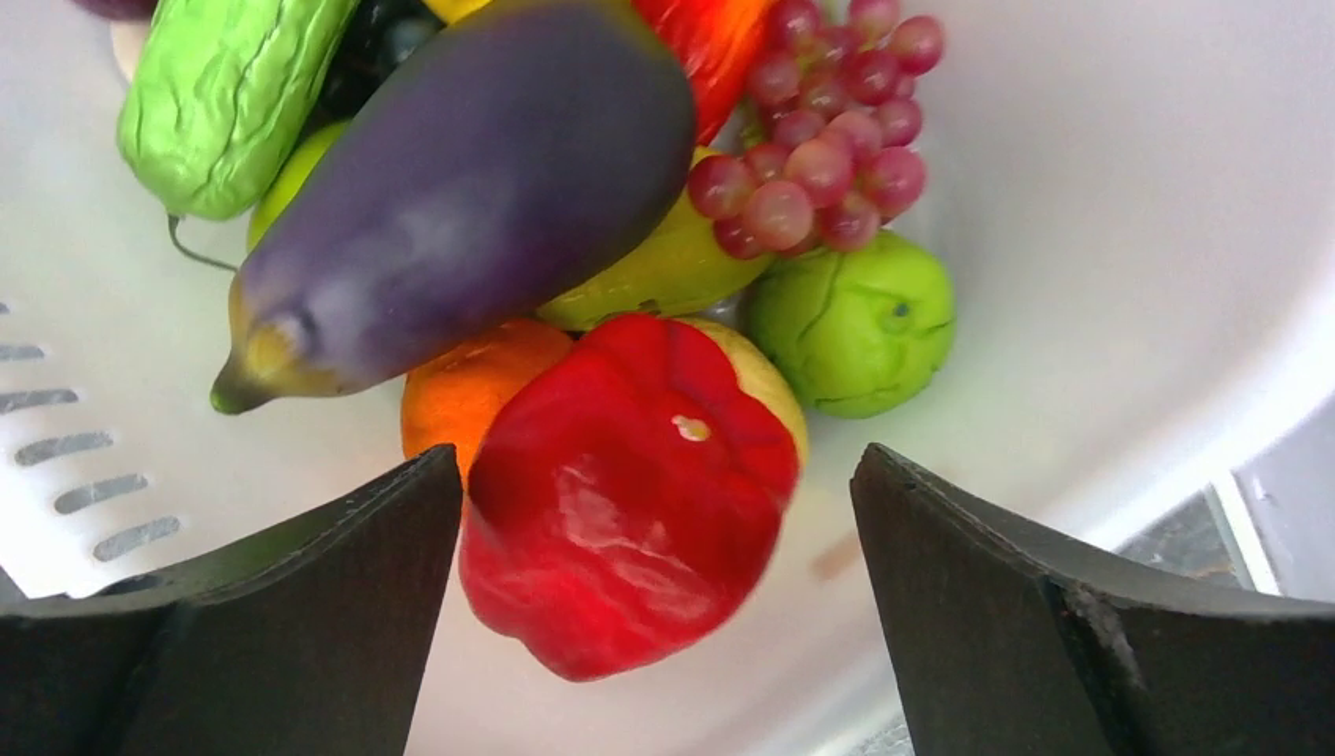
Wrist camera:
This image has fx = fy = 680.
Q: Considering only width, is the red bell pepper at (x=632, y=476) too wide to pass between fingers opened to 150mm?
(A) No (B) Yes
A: A
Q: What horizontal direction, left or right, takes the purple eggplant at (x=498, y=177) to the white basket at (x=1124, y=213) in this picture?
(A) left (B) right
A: B
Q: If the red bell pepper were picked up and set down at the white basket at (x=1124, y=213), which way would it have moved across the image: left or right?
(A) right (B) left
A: A
